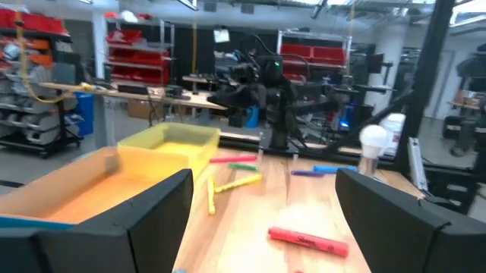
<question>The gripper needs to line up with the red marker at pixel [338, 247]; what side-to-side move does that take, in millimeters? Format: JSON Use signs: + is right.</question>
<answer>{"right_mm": 128}</answer>
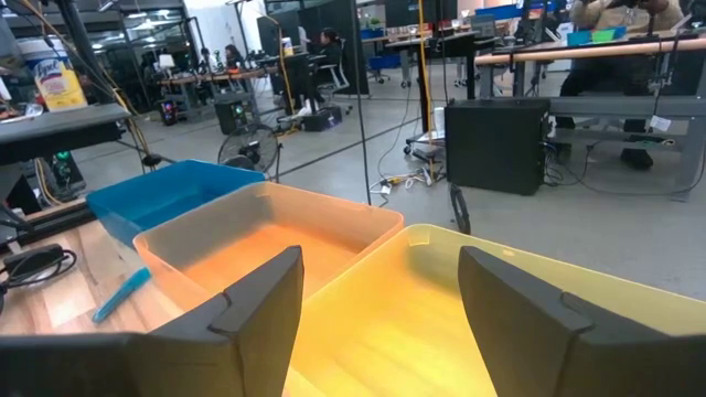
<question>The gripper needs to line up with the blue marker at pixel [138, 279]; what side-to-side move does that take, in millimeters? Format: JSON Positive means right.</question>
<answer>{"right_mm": -269}</answer>
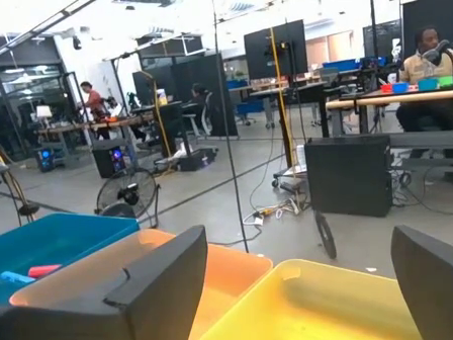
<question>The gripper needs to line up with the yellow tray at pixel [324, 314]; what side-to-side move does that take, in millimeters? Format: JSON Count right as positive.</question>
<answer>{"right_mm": 47}</answer>
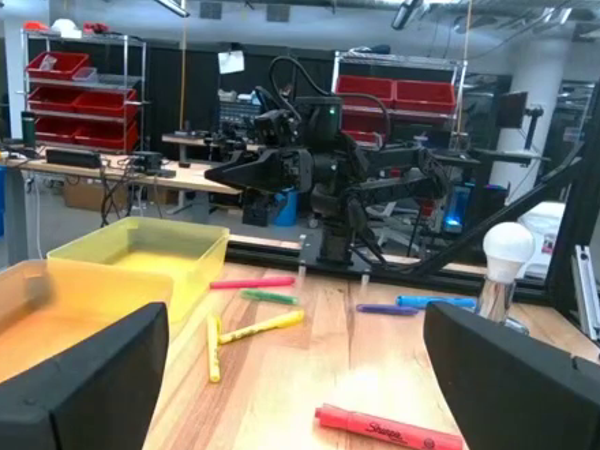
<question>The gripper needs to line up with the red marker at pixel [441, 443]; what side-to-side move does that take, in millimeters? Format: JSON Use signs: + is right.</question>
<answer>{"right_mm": 137}</answer>
